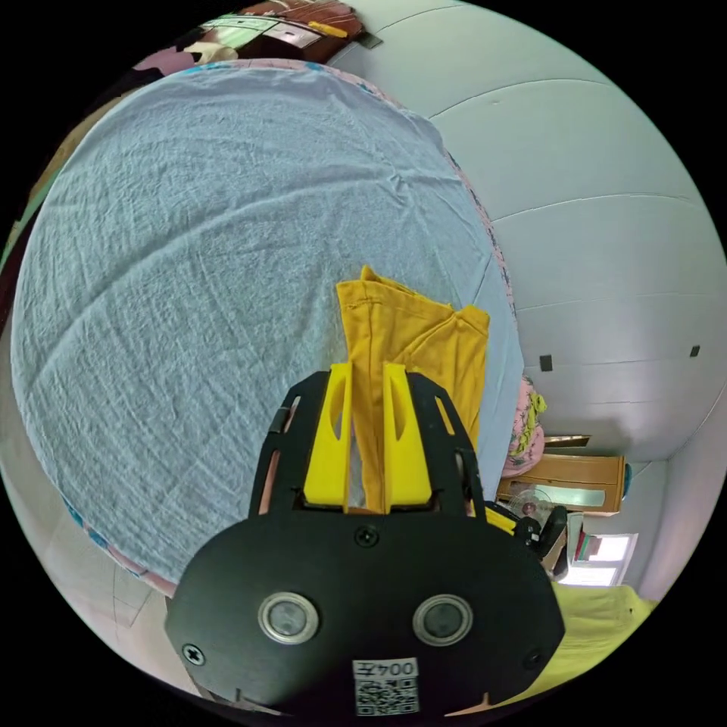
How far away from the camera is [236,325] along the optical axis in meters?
0.126

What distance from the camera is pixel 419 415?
0.089 meters

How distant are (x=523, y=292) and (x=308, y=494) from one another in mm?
1395

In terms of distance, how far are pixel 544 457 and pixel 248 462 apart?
3.127 m

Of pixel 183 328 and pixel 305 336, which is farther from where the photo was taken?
pixel 305 336

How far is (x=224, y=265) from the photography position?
118 millimetres

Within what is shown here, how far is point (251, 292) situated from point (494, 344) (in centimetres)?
58.7

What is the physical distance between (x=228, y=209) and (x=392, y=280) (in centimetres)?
18.4

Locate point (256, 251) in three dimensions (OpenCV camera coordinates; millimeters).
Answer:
(-82, -89, 133)

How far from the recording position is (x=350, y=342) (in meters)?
0.184

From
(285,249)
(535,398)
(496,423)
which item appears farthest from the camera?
(535,398)

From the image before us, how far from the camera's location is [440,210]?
0.360 metres

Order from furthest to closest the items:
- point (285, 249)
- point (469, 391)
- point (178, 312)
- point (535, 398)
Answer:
1. point (535, 398)
2. point (469, 391)
3. point (285, 249)
4. point (178, 312)

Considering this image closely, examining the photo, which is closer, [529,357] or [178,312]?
[178,312]

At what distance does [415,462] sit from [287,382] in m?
0.113

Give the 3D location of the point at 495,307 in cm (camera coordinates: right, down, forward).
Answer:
(39.6, -19.3, 56.7)

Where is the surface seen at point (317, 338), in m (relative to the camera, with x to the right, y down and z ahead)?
(-0.039, -0.026, 0.169)

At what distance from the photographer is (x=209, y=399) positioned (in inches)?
4.46

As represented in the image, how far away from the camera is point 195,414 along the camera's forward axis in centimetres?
10.6

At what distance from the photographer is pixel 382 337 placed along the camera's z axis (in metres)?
0.196

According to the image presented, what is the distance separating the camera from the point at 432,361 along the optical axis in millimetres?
261

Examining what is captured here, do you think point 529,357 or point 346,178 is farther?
point 529,357

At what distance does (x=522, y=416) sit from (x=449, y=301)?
4.426 feet
